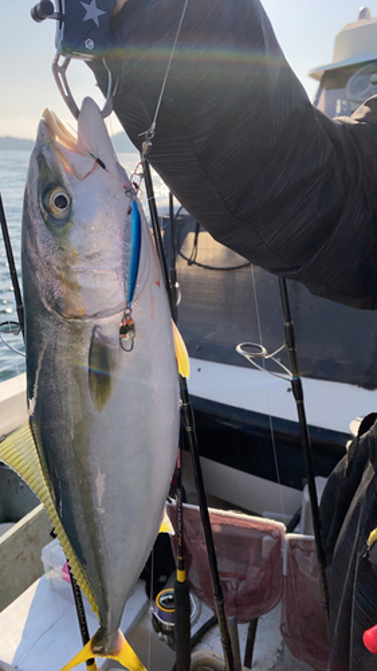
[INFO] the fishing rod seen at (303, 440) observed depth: 1.10 m
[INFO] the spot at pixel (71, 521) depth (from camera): 0.70 m
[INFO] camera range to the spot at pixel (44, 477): 0.71 m
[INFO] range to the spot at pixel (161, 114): 0.61 m
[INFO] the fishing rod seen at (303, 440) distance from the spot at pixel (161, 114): 0.75 m
